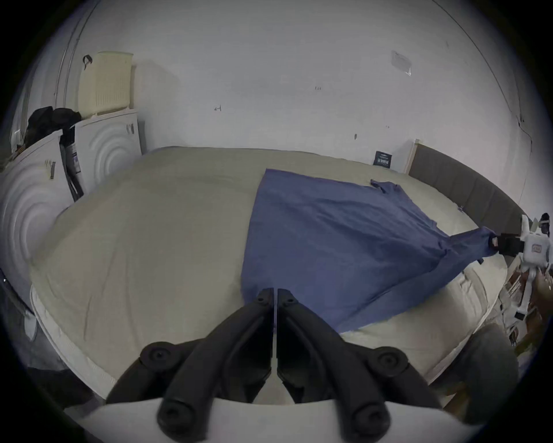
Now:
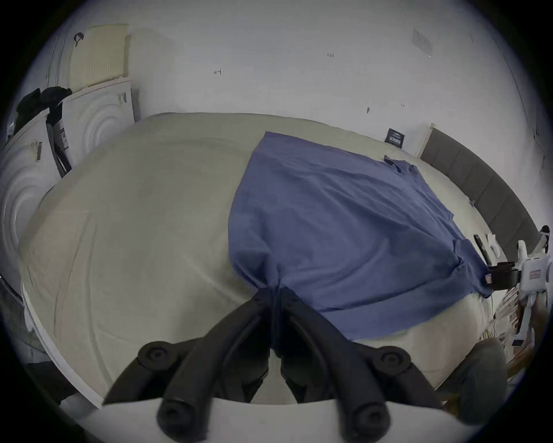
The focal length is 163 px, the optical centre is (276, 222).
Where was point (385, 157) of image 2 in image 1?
[372, 180]
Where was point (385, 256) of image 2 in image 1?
[366, 263]
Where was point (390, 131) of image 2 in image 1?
[378, 153]
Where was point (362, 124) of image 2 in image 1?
[351, 150]
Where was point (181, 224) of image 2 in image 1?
[208, 248]
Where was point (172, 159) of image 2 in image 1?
[190, 195]
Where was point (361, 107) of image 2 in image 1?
[348, 134]
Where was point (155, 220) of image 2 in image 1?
[186, 245]
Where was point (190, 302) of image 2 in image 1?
[223, 302]
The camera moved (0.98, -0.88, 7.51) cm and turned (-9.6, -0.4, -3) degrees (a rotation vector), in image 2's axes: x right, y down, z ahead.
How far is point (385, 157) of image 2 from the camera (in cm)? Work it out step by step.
Same point in image 1: (372, 180)
Lens distortion: too large to triangulate
Depth by eye ≈ 52.9 cm
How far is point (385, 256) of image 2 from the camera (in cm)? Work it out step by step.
Same point in image 1: (366, 263)
Lens distortion: too large to triangulate
Depth by eye ≈ 19.1 cm
